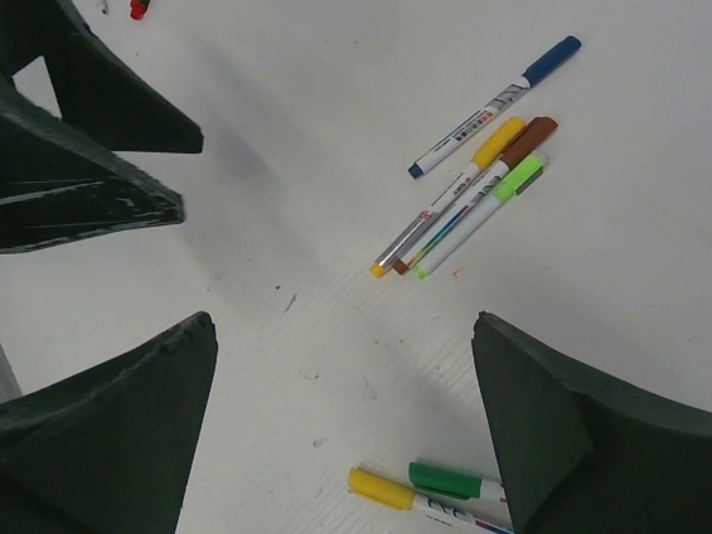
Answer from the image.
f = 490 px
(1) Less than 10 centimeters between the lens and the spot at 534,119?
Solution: no
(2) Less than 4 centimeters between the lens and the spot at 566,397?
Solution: no
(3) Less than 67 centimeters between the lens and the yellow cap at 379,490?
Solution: yes
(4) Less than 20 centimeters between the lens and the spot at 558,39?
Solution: no
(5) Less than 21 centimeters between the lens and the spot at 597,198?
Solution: no
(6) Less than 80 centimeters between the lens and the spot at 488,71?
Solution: yes
